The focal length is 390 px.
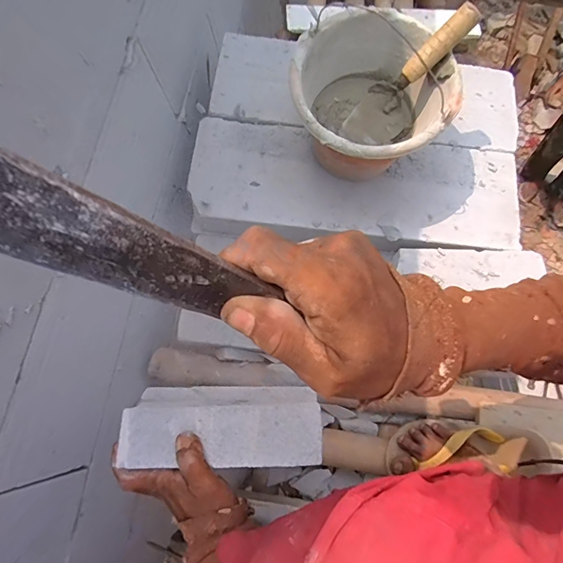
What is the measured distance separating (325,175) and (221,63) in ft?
1.02

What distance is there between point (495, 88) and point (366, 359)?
80.6 centimetres

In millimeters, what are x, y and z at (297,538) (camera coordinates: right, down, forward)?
(13, 191, 304)

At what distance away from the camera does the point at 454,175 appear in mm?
688

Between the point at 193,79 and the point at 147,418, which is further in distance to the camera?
the point at 193,79

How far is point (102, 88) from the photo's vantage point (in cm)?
50.3

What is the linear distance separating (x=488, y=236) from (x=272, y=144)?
16.41 inches

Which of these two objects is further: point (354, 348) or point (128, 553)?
point (128, 553)

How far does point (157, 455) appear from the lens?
0.39m

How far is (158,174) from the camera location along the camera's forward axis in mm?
730

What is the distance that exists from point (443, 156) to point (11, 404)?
2.405 ft

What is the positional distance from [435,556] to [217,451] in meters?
0.20

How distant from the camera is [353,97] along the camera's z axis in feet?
2.15

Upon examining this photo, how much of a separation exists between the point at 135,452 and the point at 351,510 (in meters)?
0.21

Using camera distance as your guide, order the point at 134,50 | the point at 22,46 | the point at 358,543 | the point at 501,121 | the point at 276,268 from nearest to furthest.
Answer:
the point at 276,268, the point at 358,543, the point at 22,46, the point at 134,50, the point at 501,121

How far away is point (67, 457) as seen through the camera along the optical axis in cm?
54.4

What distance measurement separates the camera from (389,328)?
6.97 inches

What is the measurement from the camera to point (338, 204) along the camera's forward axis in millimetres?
673

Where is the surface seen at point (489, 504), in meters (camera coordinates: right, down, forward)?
(0.175, 0.186, 0.330)

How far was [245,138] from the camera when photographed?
70.1 centimetres

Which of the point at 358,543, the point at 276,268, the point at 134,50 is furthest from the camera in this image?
the point at 134,50

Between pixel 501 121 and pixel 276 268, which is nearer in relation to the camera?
pixel 276 268

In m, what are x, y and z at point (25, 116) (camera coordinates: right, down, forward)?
(-0.252, -0.164, 0.390)
